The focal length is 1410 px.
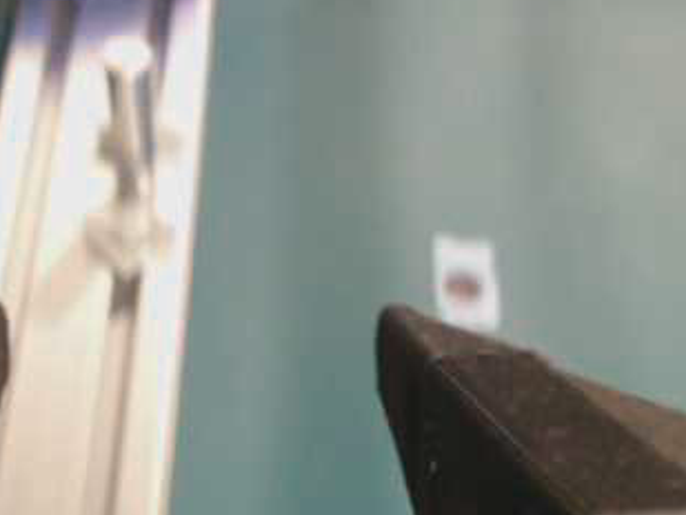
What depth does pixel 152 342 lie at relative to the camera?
0.39 m

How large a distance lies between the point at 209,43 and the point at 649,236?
0.519 feet

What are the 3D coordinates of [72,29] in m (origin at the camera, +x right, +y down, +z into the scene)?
(-0.089, -0.075, 0.460)

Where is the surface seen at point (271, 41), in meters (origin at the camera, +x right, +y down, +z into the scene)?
(-0.025, -0.076, 0.494)

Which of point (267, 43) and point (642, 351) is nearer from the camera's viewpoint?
point (642, 351)

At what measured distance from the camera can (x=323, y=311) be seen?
40.9 centimetres

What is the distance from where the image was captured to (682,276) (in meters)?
0.43

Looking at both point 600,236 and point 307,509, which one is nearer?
point 307,509

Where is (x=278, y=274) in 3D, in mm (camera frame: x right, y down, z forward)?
(-19, 5, 418)

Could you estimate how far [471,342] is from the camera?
144 millimetres

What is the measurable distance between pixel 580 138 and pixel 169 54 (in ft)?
0.45

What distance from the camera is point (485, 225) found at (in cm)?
43.7

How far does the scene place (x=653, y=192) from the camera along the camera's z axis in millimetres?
453

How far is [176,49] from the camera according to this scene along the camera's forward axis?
1.503ft

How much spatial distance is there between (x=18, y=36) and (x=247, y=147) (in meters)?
0.08

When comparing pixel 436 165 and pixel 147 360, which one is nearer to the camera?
pixel 147 360

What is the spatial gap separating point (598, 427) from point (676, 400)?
28.8cm

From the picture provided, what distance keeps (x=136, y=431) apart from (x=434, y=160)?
14.5 cm

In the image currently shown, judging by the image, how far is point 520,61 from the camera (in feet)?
1.62

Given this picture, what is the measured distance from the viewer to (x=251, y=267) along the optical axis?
419 mm

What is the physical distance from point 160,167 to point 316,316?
0.07 meters
